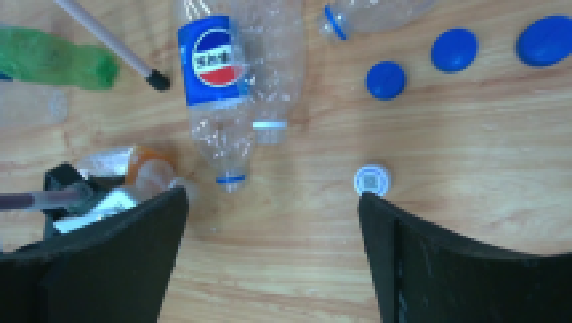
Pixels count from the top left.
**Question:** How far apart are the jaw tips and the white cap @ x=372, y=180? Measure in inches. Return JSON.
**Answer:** {"value_in": 4.8}

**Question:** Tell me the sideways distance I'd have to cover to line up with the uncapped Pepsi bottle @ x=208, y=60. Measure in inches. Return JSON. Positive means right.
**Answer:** {"right_in": -2.5}

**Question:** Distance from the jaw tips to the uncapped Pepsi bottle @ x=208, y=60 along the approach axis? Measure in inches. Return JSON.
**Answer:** {"value_in": 6.3}

